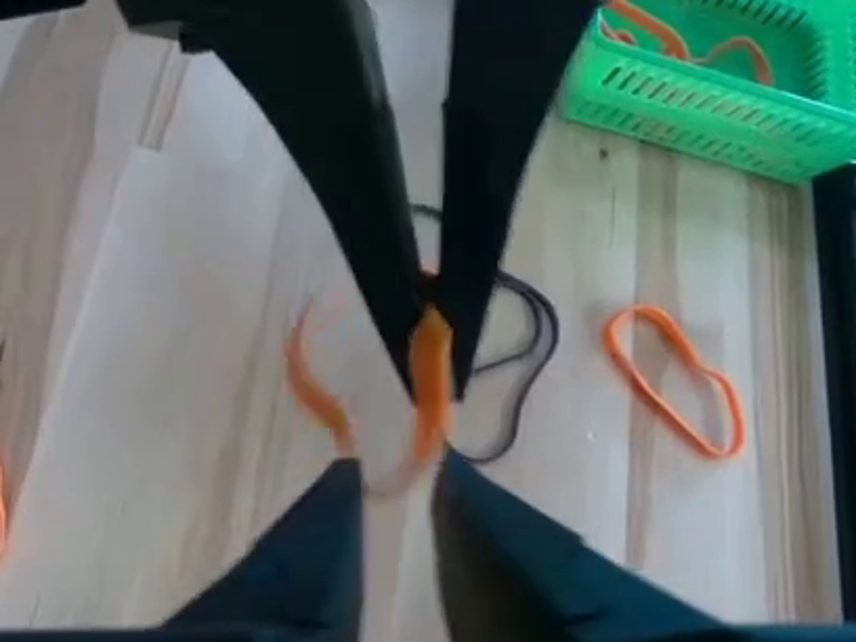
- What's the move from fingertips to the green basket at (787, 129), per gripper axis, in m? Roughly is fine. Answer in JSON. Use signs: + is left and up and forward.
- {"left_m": -0.18, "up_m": 0.05, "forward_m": 0.21}
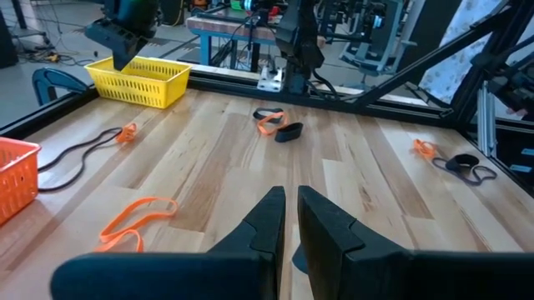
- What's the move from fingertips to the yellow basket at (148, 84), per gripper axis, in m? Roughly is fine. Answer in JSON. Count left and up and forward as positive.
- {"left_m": 0.21, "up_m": 0.01, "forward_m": 0.36}
